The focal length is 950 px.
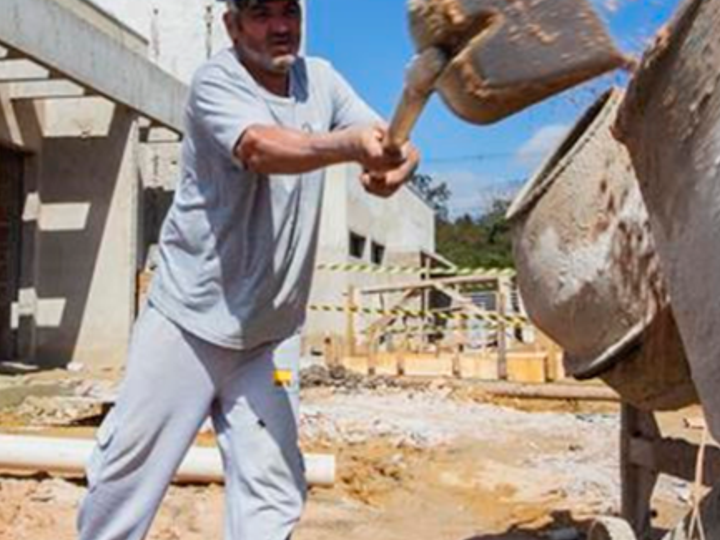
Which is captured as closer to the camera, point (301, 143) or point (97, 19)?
point (301, 143)

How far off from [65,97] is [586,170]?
9.12 meters

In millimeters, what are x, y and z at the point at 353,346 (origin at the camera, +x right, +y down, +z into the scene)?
(-103, 1136, 14242)

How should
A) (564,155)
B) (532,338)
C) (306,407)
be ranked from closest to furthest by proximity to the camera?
(564,155), (306,407), (532,338)

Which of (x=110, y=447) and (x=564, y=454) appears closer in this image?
(x=110, y=447)

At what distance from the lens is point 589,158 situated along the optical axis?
2684 mm

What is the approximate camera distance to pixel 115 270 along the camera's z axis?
11.5 metres

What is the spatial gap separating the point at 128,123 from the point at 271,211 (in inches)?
366

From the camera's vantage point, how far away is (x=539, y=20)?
1.78 m

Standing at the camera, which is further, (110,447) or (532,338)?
(532,338)

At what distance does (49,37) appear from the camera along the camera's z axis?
8.89 metres

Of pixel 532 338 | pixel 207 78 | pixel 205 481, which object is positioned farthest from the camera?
pixel 532 338

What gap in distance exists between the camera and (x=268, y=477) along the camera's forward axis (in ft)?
8.44

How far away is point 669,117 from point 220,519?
3.32m

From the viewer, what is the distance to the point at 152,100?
37.4ft

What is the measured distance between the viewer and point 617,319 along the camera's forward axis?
268cm

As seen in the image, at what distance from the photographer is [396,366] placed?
12966 mm

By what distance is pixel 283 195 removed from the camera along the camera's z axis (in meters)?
2.56

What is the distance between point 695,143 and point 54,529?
3280 millimetres

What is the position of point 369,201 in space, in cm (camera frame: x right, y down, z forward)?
(23, -158, 2199)

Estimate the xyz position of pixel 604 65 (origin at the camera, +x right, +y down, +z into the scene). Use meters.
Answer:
(0.47, -0.39, 1.82)

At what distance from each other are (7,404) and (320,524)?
4.87 m

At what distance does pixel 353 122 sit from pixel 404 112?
0.79 m
